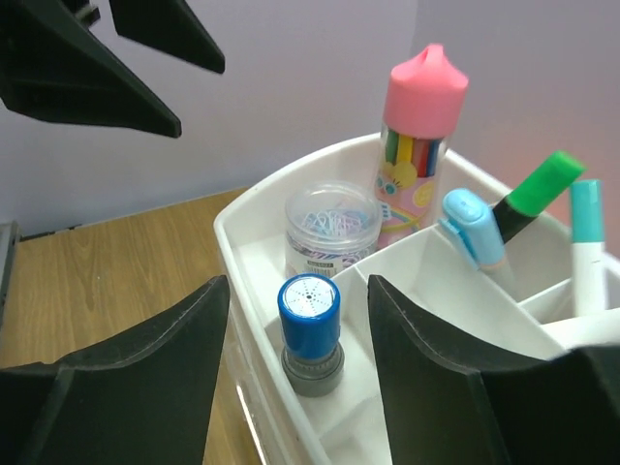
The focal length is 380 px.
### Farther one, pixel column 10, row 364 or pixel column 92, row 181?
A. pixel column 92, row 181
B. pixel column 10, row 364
A

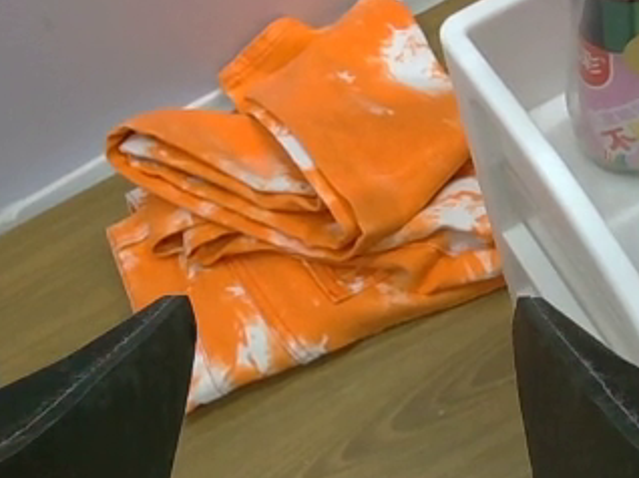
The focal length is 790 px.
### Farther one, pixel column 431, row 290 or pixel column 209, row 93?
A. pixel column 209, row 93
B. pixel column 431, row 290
A

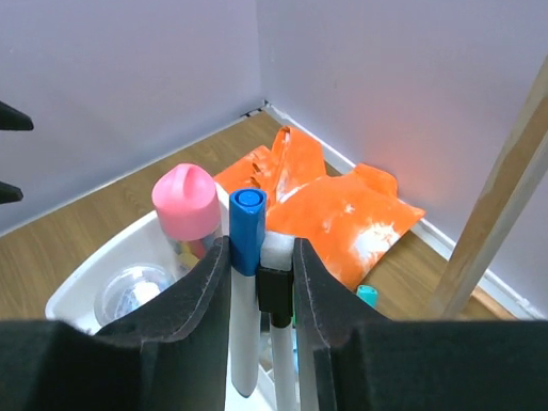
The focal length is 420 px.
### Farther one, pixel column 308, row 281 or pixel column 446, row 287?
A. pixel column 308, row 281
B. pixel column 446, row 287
B

